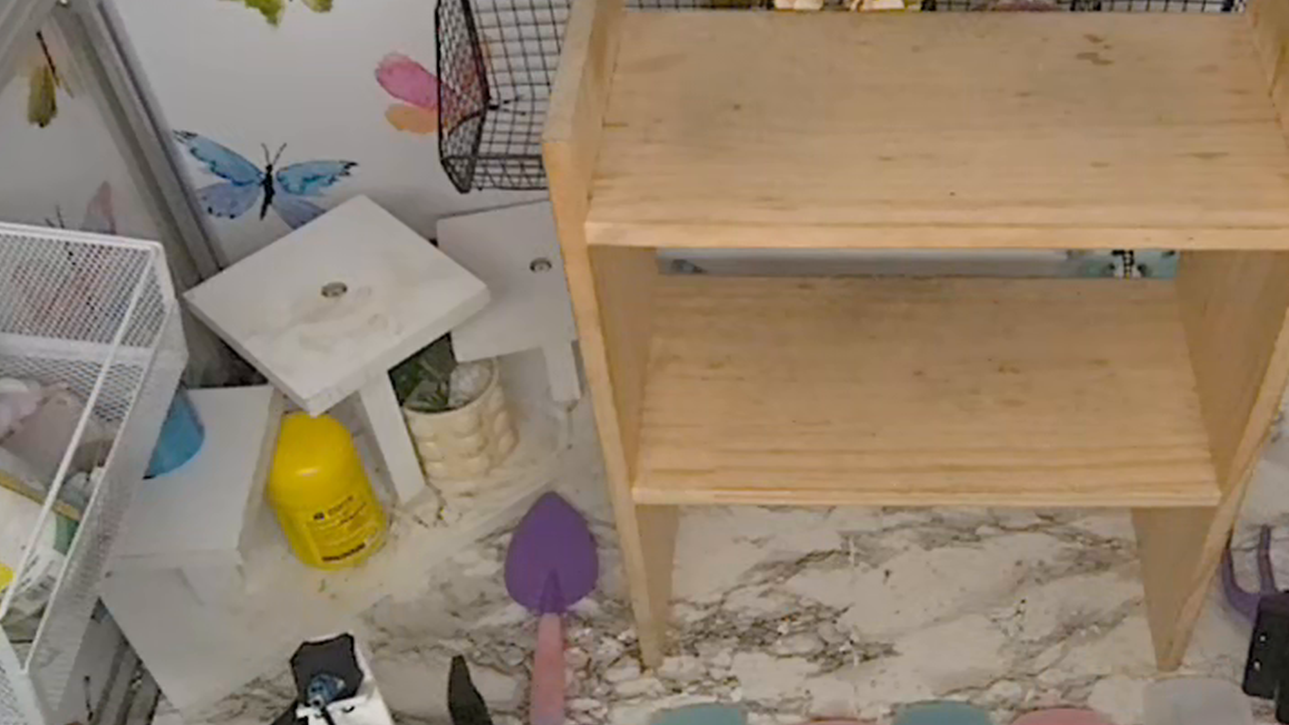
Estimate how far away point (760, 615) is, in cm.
105.4
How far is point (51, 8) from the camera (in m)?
0.951
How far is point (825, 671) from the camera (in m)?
1.024
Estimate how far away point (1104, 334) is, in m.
0.965
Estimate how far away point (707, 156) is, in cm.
73.0
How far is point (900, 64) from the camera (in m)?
0.784
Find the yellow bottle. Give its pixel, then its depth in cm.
(323, 493), 99.4 cm
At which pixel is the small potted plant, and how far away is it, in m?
(457, 412), 1.065 m
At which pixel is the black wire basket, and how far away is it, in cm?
(494, 24), 98.7 cm
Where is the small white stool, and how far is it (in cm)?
(330, 310), 94.2 cm
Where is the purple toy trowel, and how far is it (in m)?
(552, 551), 1.094 m
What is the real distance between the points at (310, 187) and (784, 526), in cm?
49.3
